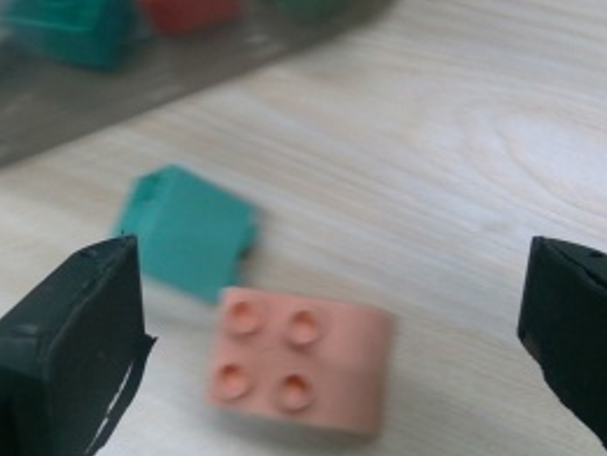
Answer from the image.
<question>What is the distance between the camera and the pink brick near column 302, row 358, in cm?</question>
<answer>13.0</answer>
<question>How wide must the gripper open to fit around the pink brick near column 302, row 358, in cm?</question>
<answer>3.1</answer>
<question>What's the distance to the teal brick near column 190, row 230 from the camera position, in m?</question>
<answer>0.140</answer>
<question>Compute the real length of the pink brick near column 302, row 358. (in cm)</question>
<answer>4.9</answer>
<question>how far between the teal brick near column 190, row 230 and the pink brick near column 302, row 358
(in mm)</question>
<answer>46</answer>
